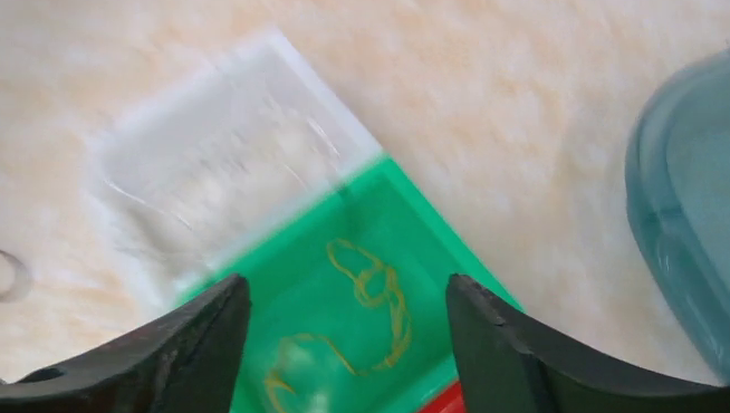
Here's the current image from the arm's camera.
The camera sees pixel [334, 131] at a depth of 30.9 centimetres.
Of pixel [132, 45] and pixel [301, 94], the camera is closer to pixel [301, 94].
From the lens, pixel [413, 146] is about 37.3 centimetres away.
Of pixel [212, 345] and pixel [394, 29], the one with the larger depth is pixel [394, 29].
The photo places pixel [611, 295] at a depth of 32.9 centimetres.
